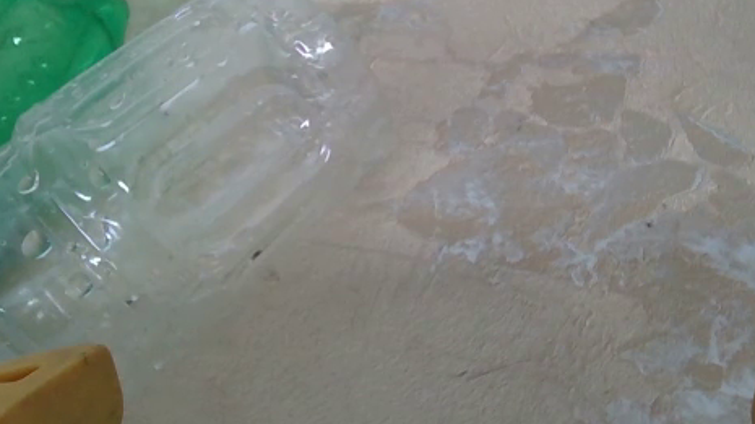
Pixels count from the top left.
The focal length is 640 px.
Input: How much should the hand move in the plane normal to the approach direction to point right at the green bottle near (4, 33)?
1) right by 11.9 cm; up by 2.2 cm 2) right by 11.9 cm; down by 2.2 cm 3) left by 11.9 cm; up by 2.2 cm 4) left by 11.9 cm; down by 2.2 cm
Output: 3
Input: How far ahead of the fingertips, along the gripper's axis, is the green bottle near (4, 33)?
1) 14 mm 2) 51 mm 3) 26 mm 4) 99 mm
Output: 4
